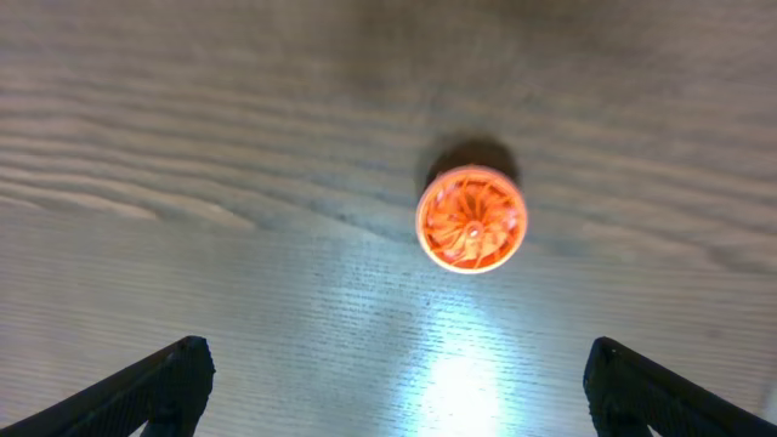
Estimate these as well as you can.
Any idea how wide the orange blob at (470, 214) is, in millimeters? 51 mm, roughly.
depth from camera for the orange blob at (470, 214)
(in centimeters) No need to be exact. 19 cm or so.
